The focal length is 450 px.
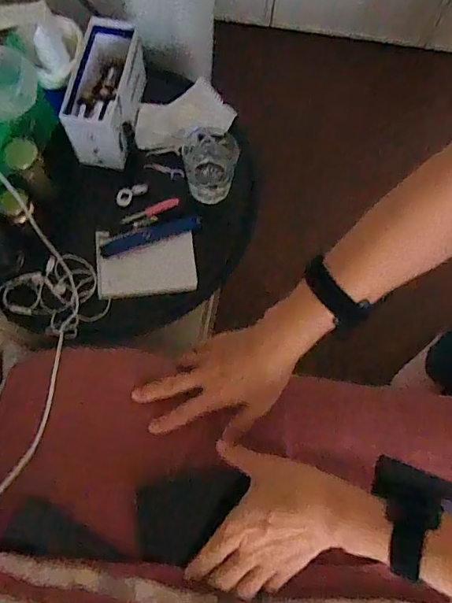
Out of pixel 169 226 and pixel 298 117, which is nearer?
pixel 169 226

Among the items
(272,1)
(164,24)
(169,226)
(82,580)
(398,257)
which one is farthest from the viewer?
(272,1)

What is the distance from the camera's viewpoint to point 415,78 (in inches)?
61.34

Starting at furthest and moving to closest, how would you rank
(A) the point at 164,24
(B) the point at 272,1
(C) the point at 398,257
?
(B) the point at 272,1 → (A) the point at 164,24 → (C) the point at 398,257

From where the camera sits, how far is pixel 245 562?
1.260ft

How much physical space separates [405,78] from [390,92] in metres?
0.081

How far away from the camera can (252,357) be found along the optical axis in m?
0.431

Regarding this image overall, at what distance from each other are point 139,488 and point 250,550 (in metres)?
0.135

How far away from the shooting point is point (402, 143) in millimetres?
1815

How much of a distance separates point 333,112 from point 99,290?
143.2 cm

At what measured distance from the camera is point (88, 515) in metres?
0.443

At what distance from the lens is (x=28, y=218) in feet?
2.135

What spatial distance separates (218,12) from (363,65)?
535 millimetres

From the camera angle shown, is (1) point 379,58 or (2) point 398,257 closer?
(2) point 398,257

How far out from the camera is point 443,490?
369 mm

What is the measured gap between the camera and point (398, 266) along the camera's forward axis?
1.197ft

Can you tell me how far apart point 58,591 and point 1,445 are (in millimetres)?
180

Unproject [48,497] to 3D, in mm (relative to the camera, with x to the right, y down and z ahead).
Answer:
(-175, 193, 441)

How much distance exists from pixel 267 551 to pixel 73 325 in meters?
0.422

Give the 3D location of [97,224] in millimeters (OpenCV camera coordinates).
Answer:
(-225, -134, 780)

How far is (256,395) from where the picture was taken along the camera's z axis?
43.4 centimetres

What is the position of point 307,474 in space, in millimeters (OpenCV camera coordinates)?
(71, 151, 388)
